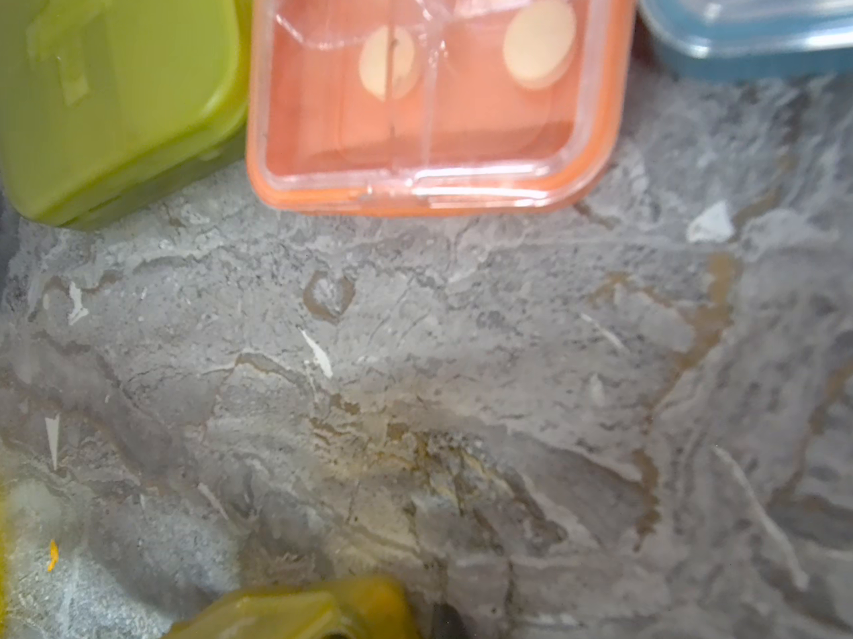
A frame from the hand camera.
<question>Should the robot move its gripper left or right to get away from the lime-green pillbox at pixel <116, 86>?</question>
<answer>Right</answer>
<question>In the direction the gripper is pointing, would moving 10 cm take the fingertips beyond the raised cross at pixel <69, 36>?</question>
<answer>Yes</answer>
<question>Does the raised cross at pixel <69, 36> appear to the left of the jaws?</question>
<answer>Yes</answer>
